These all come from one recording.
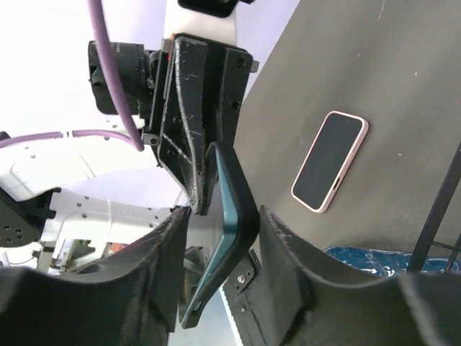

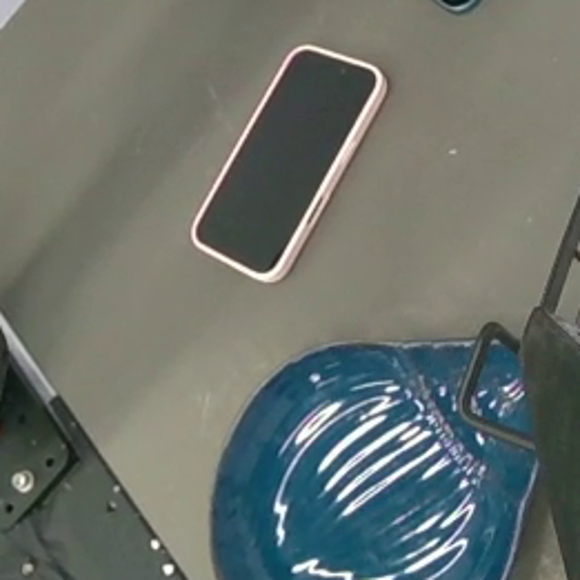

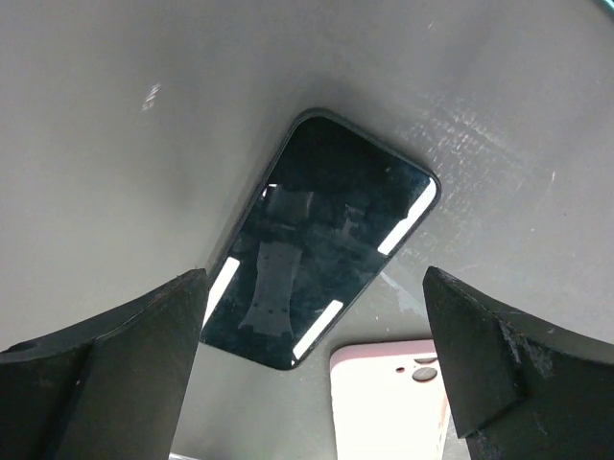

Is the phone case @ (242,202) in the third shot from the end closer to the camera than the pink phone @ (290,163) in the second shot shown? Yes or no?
yes

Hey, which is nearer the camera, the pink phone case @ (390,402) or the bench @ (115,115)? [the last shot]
the bench

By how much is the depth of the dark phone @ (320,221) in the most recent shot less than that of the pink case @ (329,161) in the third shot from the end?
9.8 in

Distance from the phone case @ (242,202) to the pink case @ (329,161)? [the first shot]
12.5 in

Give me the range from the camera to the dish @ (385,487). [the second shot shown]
17.2 in

